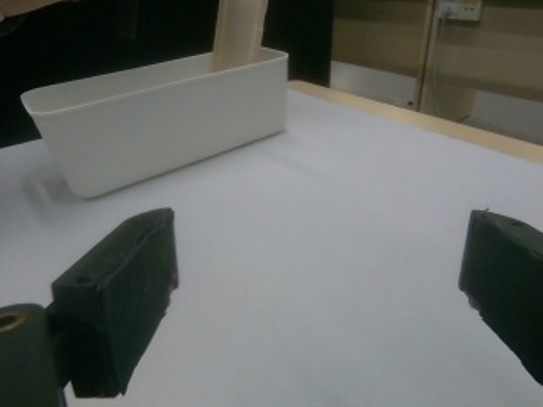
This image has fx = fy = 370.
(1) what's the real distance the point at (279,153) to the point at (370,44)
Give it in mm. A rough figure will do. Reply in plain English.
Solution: Roughly 1617mm.
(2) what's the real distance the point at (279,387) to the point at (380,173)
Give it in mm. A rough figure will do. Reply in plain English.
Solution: Roughly 251mm.
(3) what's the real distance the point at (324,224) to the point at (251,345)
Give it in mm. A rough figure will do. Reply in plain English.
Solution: Roughly 130mm.
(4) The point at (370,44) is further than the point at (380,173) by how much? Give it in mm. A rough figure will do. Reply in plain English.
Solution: Close to 1416mm.
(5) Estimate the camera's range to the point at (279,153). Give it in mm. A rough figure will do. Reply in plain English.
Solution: Roughly 439mm.
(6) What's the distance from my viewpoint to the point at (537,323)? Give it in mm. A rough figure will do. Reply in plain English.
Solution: That's 73mm.
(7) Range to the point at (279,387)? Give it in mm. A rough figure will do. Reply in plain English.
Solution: Roughly 205mm.
